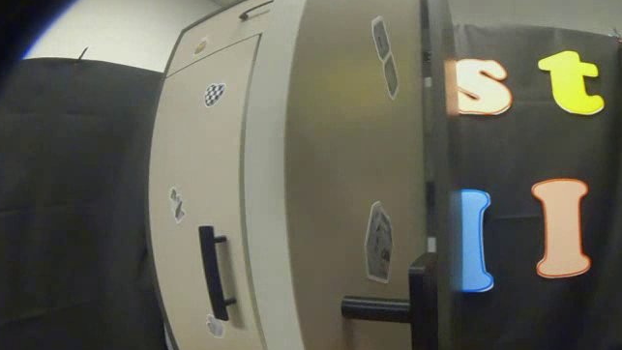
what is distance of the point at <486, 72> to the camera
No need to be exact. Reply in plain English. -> Relative to the camera, the point at <486, 72> sits at a depth of 0.88 metres.
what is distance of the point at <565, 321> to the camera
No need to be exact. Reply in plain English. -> Relative to the camera, the point at <565, 321> sits at a depth of 0.58 metres.
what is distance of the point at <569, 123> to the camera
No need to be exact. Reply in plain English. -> Relative to the camera, the point at <569, 123> sits at a depth of 0.72 metres.
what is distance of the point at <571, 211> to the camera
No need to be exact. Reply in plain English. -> Relative to the camera, the point at <571, 211> sits at a depth of 0.66 metres.
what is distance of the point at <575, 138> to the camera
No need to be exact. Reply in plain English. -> Relative to the camera, the point at <575, 138> sits at a depth of 0.70 metres.
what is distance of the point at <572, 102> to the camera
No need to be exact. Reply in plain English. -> Relative to the camera, the point at <572, 102> sits at a depth of 0.73 metres.
